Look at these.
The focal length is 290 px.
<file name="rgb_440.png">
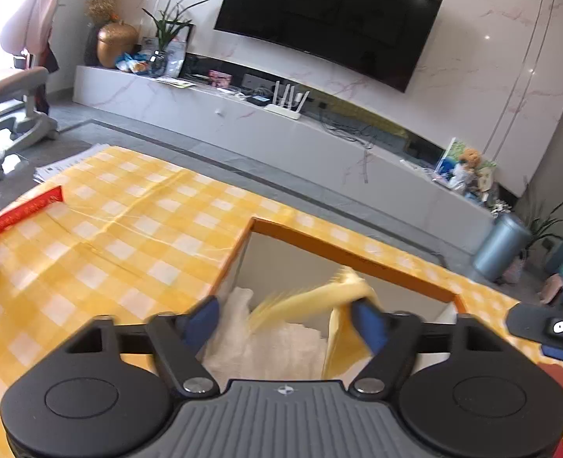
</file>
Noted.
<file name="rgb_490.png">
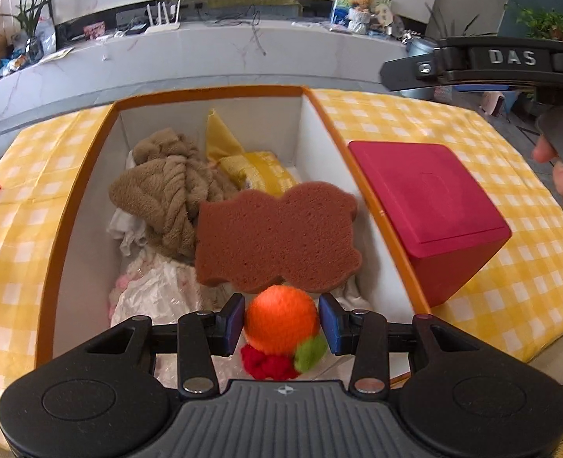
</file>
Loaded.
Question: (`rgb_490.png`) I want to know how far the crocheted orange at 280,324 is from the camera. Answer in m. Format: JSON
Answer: {"value_m": 0.11}

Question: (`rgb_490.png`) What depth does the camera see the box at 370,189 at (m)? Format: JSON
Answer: {"value_m": 0.18}

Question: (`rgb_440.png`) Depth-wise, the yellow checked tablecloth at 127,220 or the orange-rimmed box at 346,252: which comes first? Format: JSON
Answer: {"value": "orange-rimmed box"}

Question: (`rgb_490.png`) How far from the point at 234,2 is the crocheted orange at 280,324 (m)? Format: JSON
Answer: {"value_m": 1.79}

